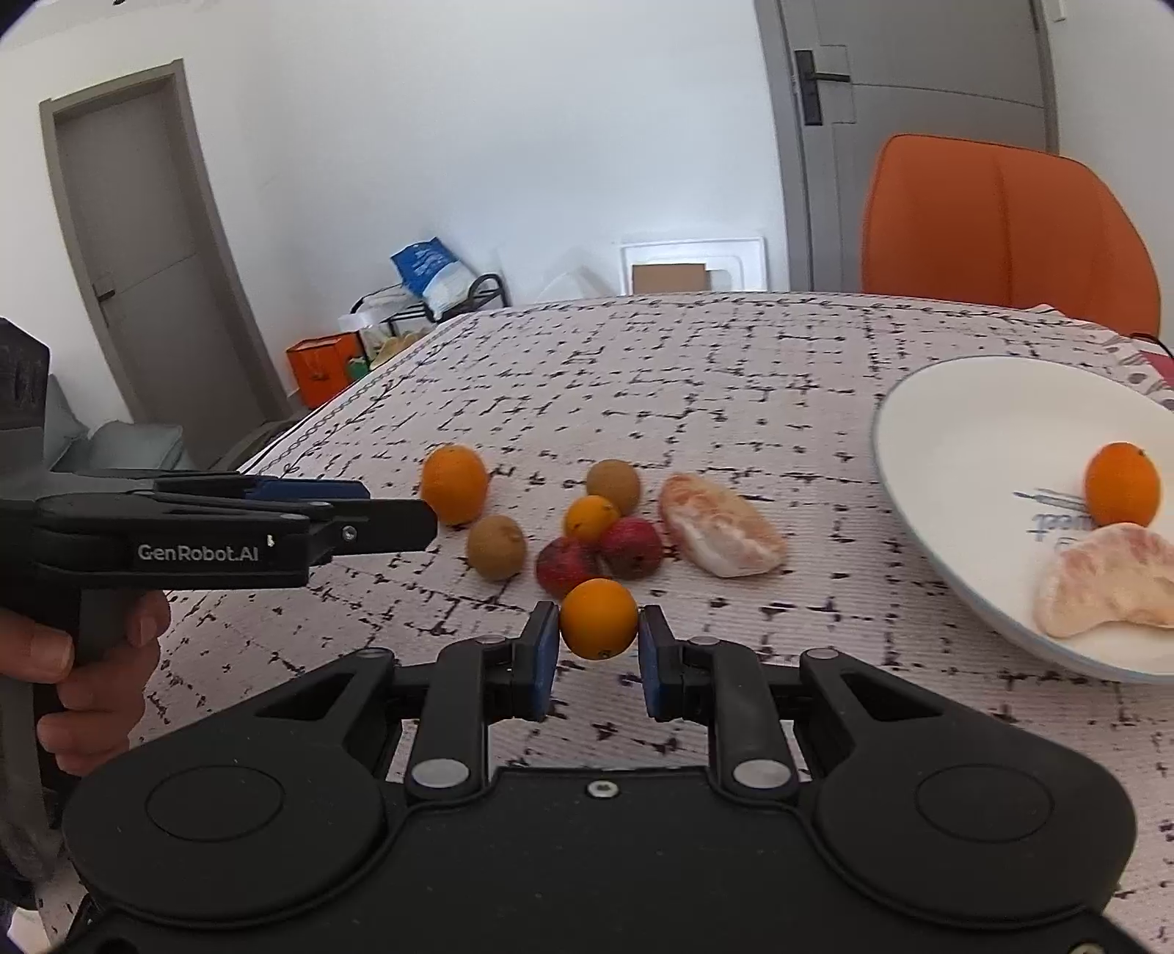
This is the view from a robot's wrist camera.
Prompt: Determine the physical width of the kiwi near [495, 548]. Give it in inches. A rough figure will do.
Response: about 1 inch

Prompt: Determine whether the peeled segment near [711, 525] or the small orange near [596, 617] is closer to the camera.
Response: the small orange

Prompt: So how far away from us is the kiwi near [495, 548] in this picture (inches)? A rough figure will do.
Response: about 9 inches

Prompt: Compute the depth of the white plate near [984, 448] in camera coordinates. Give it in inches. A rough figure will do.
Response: about 9 inches

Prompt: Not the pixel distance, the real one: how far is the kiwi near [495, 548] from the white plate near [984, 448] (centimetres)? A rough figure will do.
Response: about 23 centimetres

